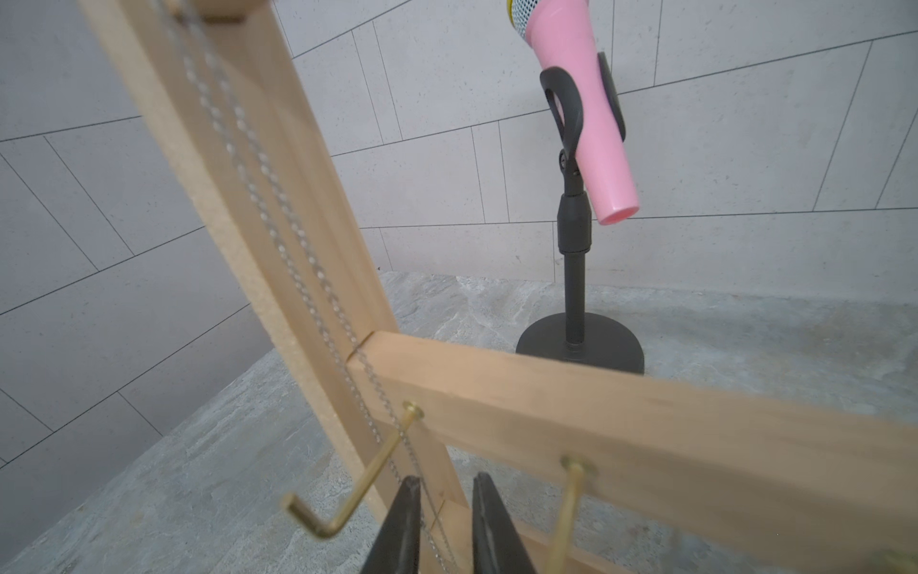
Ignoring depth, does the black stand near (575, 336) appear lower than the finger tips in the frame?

no

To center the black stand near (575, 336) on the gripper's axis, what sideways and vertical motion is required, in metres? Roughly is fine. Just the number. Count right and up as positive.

0.12, -0.07

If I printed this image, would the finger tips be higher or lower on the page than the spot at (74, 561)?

higher

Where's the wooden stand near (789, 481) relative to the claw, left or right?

right

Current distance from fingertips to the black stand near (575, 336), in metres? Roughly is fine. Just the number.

0.24

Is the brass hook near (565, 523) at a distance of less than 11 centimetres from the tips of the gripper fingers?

yes

